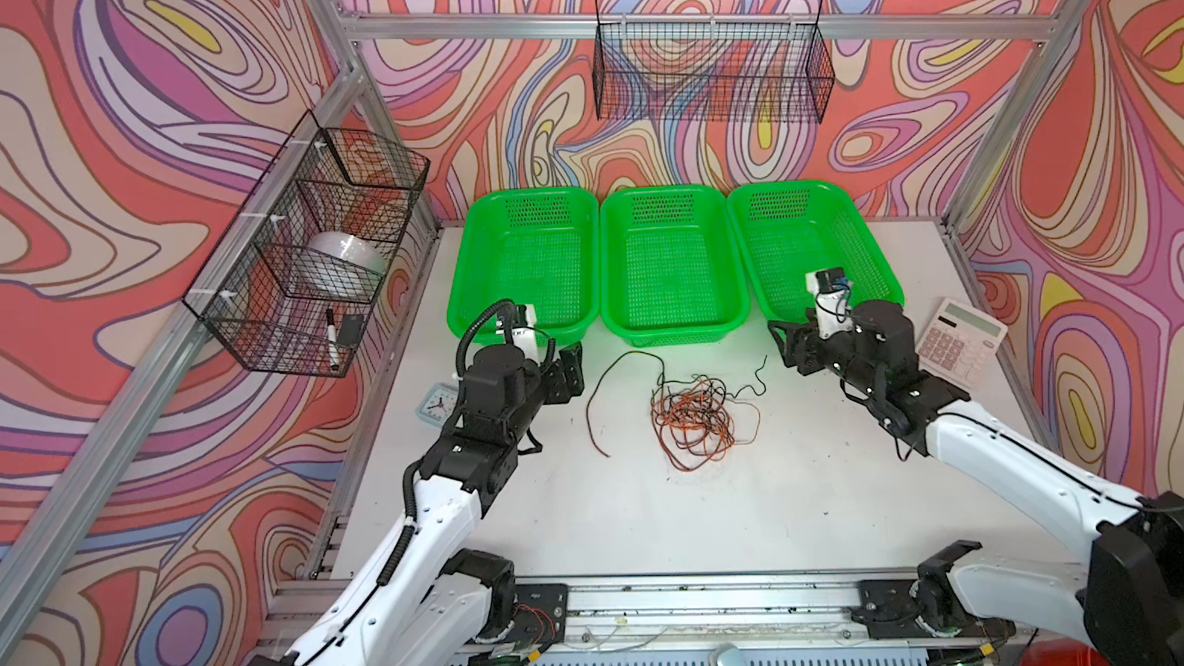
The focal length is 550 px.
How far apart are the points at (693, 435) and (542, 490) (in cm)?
25.6
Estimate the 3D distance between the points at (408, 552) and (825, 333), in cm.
54.0
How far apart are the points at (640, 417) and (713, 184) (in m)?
0.548
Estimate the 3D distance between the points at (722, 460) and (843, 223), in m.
0.564
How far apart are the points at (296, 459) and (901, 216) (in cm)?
127.5
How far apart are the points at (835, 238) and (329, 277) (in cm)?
93.3
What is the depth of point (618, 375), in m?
0.993
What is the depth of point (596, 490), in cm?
86.9
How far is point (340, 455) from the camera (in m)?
0.931
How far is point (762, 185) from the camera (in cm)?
119.8
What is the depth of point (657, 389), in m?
0.958
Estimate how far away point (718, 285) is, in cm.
111.3
